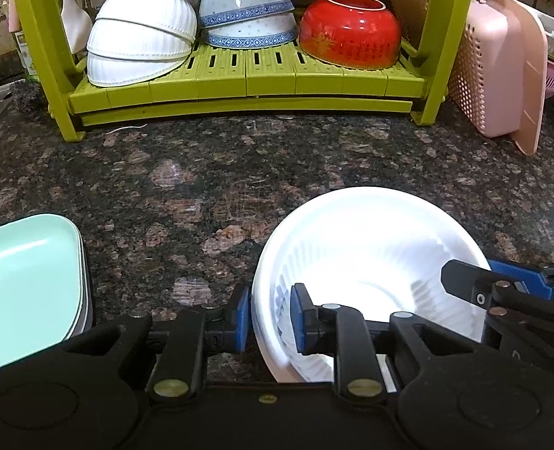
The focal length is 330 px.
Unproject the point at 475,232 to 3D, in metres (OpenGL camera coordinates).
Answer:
(0.175, -0.008, -0.254)

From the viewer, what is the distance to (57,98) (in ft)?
0.871

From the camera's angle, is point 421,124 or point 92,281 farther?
point 421,124

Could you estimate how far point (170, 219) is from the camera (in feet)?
0.836

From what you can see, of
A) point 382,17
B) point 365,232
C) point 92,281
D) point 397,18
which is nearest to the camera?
point 365,232

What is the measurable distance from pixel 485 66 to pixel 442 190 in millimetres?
141

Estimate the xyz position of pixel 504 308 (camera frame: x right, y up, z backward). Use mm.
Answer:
(87, -32, -101)

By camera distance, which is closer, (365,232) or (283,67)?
(365,232)

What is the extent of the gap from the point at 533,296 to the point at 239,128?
0.982 feet

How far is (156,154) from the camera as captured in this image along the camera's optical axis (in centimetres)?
30.3

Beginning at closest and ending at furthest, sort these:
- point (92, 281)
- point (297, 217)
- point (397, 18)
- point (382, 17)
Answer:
1. point (297, 217)
2. point (92, 281)
3. point (382, 17)
4. point (397, 18)

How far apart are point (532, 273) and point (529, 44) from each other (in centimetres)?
24.6

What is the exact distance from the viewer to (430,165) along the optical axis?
303mm

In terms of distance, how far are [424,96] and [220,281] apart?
0.286m

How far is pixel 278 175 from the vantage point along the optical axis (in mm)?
288

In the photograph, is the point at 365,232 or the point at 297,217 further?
the point at 365,232

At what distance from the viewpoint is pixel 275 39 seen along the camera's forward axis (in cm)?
33.7

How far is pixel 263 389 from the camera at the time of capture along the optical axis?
6.2cm

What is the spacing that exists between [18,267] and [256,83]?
275 mm

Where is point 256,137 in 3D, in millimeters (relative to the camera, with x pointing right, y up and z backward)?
(-21, 87, -320)

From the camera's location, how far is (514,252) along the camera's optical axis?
0.241 metres

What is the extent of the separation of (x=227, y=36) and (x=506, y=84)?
1.041 ft

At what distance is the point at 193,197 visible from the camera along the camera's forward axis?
271mm
